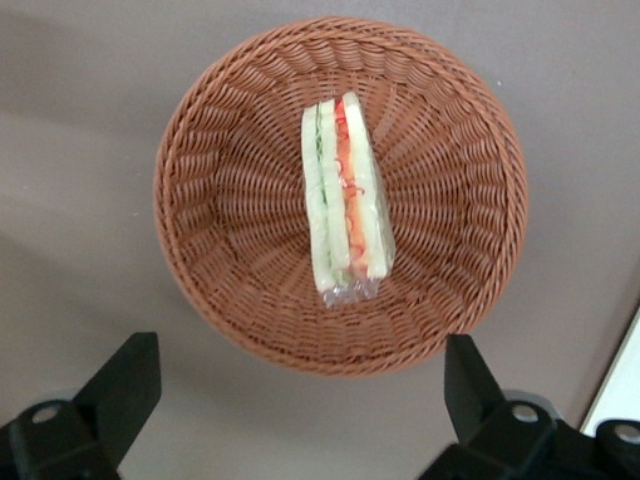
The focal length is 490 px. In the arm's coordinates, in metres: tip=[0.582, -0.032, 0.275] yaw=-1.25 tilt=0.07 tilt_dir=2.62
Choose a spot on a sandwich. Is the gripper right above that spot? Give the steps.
Sandwich: at (346, 202)
Where the gripper would land: (335, 210)
Gap right in the picture ≈ 0.008 m
Gap up in the picture ≈ 0.004 m
Picture right, in the arm's axes = (cos(yaw), sin(yaw)) = (cos(-1.25), sin(-1.25)) = (0.315, -0.949)
Picture up, in the arm's axes = (-sin(yaw), cos(yaw)) = (0.949, 0.315)
Move = gap right · picture right + gap up · picture up = 0.008 · (0.315, -0.949) + 0.004 · (0.949, 0.315) = (0.006, -0.006) m
Goal = tip + move = (0.582, -0.032) + (0.006, -0.006) = (0.588, -0.038) m
Distance to move = √(0.006² + (-0.006)²) = 0.008 m
Lined up (within 0.02 m)? 0.008 < 0.02, so yes
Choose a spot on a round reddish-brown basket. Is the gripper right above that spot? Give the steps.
Round reddish-brown basket: at (213, 255)
Where the gripper would land: (335, 210)
Gap right in the picture ≈ -0.113 m
Gap up in the picture ≈ -0.064 m
Picture right, in the arm's axes = (cos(yaw), sin(yaw)) = (cos(-1.25), sin(-1.25)) = (0.315, -0.949)
Picture up, in the arm's axes = (-sin(yaw), cos(yaw)) = (0.949, 0.315)
Move = gap right · picture right + gap up · picture up = -0.113 · (0.315, -0.949) + (-0.064) · (0.949, 0.315) = (-0.096, 0.087) m
Goal = tip + move = (0.582, -0.032) + (-0.096, 0.087) = (0.486, 0.055) m
Distance to move = √((-0.096)² + 0.087²) = 0.130 m
Lined up (within 0.02 m)? 0.130 ≥ 0.02, so no
